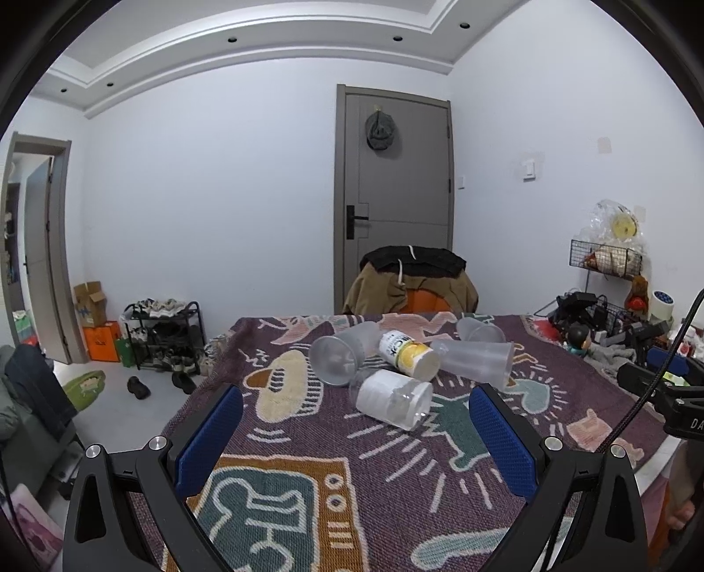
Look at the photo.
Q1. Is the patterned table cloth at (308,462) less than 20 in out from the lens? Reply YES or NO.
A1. YES.

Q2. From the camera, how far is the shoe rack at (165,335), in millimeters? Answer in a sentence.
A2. In this image, the depth of the shoe rack at (165,335) is roughly 1601 mm.

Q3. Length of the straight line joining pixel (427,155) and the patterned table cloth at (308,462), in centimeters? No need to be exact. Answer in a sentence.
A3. The estimated distance from the patterned table cloth at (308,462) to pixel (427,155) is 201 cm.

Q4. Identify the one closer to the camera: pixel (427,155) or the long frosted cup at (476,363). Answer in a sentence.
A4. Between pixel (427,155) and the long frosted cup at (476,363), the one closer to the camera is the long frosted cup at (476,363).

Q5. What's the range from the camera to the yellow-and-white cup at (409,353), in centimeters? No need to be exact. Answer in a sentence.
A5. Seen from the camera, the yellow-and-white cup at (409,353) lies at a depth of 44 cm.

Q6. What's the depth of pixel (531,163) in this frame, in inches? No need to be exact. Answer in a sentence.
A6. In this image, the depth of pixel (531,163) is roughly 38 in.

